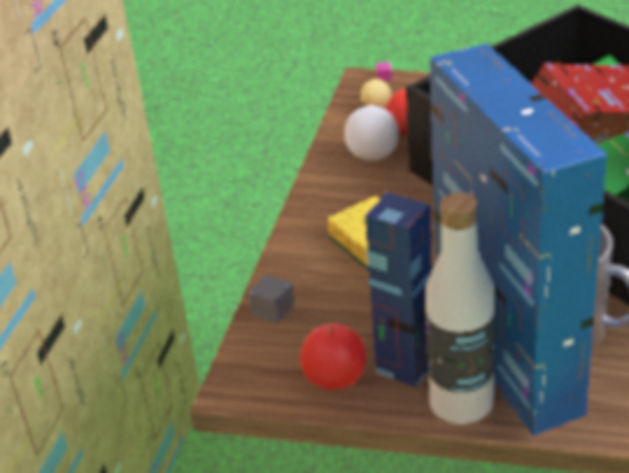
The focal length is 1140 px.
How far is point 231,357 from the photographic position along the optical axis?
115.0 centimetres

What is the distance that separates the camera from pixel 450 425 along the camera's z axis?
105.0cm

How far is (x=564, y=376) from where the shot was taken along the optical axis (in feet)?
3.27

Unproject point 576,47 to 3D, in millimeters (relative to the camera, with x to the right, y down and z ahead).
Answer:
(346, -249, 1467)

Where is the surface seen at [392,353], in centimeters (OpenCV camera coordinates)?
(7.5, 11.1, 108.1)

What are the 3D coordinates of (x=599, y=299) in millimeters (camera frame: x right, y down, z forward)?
(274, 61, 1074)

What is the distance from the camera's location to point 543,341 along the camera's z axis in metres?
0.96

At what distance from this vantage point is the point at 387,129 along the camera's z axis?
4.478 feet

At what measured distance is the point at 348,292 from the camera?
47.72 inches

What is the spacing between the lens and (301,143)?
2.78 m

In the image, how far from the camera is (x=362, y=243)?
123.0 centimetres

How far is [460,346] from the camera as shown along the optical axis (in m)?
0.99

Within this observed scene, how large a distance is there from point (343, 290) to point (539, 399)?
0.29 m
